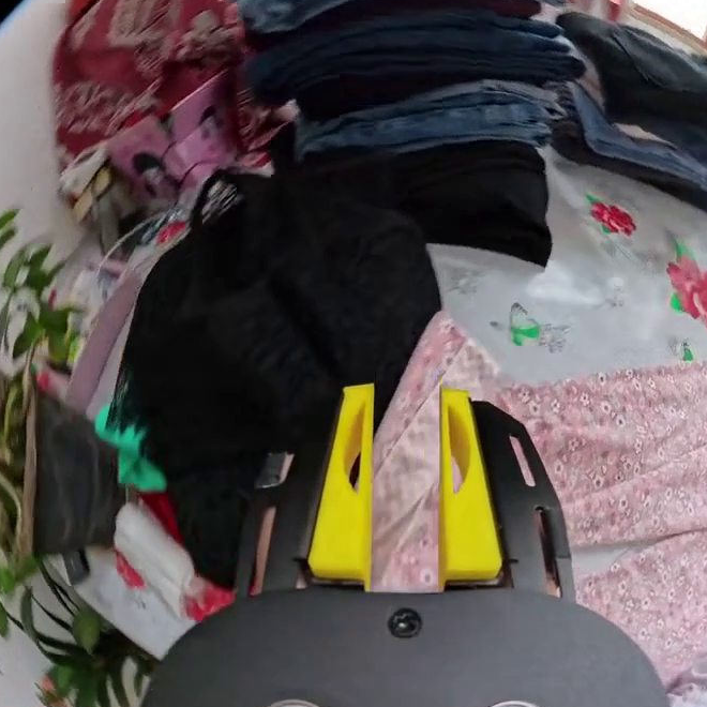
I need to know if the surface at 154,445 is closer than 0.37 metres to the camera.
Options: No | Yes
Yes

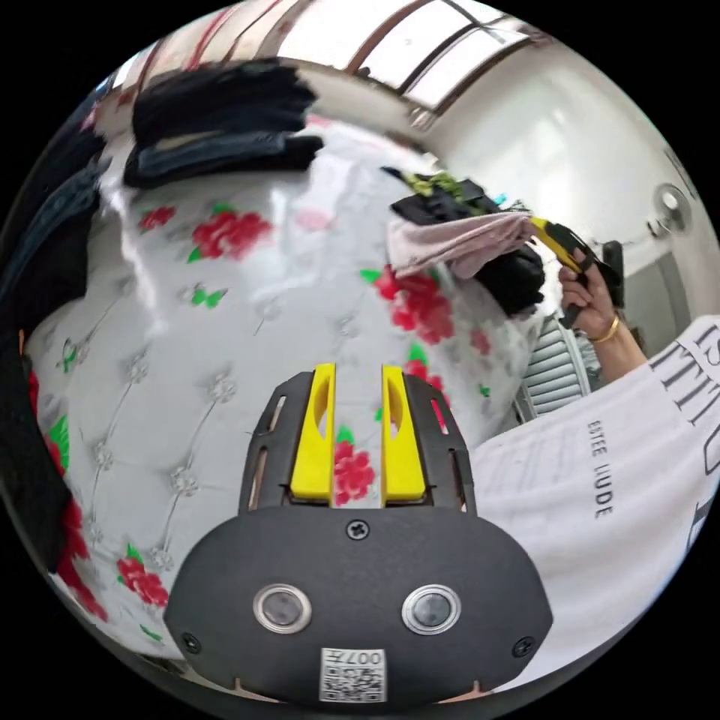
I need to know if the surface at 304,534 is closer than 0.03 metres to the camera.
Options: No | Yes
No

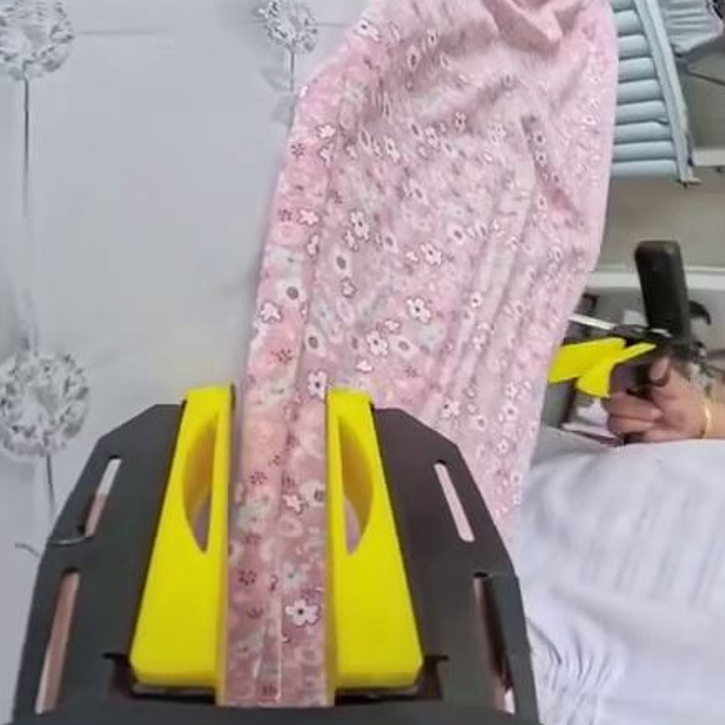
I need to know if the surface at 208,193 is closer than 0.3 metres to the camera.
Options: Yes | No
Yes

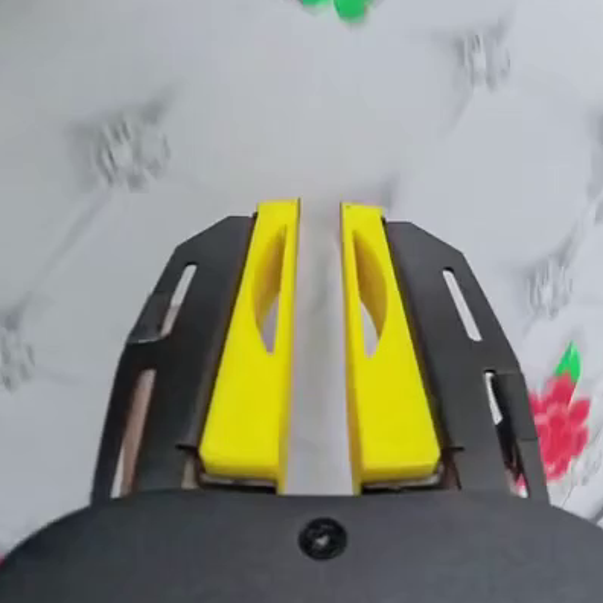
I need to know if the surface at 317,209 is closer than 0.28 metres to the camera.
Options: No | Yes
Yes

